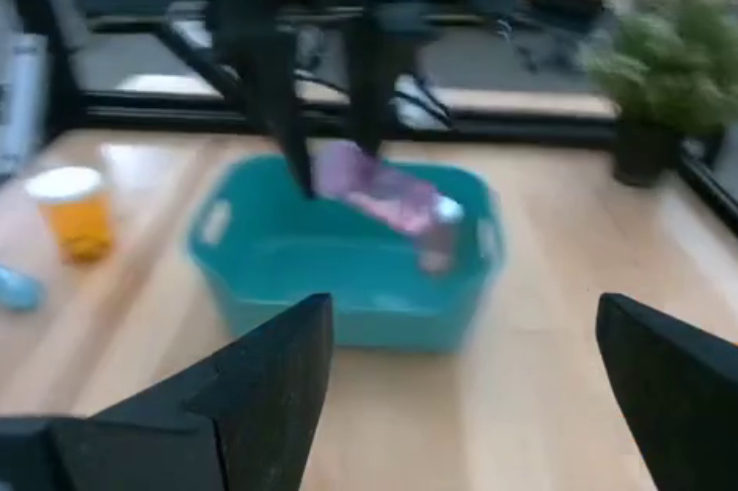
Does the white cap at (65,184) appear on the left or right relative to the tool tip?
left
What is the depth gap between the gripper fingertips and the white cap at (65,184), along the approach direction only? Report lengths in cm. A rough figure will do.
27
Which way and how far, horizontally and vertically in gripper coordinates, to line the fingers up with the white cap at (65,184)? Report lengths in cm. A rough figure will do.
left: 28, then down: 5
